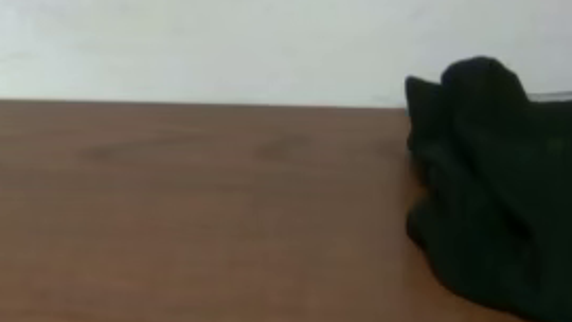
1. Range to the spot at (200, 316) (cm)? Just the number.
36.6
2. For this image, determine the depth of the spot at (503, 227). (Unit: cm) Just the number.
39.8
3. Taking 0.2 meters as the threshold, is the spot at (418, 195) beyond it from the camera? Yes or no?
Yes.
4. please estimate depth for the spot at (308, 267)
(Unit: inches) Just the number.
16.2
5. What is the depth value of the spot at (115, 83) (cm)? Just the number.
61.2
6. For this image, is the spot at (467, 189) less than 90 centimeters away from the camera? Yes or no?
Yes.
